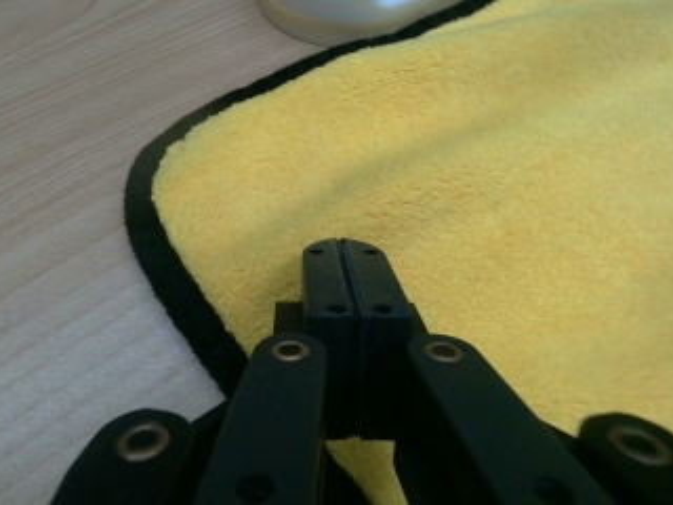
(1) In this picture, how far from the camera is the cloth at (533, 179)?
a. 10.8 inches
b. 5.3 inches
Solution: b.
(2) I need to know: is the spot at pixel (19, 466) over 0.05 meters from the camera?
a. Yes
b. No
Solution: a.
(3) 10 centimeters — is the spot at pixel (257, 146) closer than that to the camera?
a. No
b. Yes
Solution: a.
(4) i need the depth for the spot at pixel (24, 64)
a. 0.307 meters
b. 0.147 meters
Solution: b.
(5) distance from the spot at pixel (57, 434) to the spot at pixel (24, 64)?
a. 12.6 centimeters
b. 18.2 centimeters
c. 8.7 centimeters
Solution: a.
